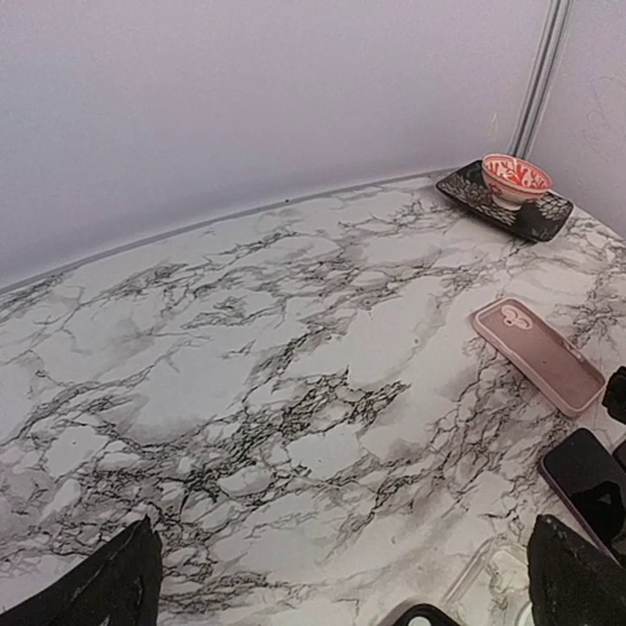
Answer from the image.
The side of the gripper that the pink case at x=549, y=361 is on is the right.
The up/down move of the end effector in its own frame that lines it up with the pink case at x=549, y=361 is 12.6 cm down.
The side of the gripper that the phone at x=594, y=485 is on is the right.
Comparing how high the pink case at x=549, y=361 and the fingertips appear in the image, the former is higher.
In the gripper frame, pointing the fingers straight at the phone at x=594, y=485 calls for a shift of 21.4 cm right and 16.9 cm down.
